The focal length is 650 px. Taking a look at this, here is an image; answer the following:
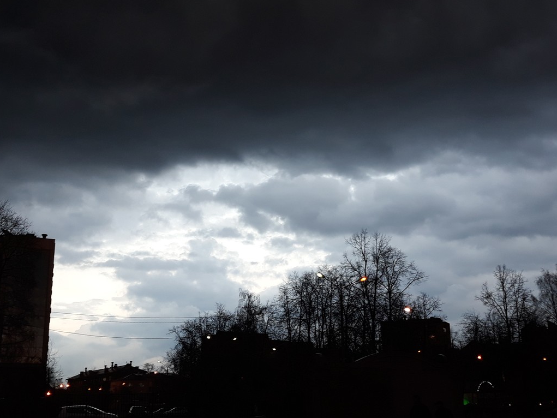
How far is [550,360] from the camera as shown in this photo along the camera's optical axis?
200 feet

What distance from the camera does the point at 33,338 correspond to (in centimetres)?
4403

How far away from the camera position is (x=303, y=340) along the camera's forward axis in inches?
2171

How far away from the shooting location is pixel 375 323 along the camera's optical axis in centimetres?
4985

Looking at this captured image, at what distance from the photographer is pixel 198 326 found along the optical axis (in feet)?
221

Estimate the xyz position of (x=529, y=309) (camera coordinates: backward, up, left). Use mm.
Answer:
(-70324, -11094, -27735)

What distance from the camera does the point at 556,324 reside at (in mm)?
73187

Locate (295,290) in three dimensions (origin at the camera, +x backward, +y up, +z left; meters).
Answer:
(-55.21, -6.94, -1.47)

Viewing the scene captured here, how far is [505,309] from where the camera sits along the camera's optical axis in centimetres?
6719

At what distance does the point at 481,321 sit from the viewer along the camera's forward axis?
7267 cm

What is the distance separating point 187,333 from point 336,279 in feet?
69.8

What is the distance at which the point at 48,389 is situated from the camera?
35964mm

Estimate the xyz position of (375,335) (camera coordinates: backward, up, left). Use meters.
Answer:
(-50.07, -9.80, -7.56)
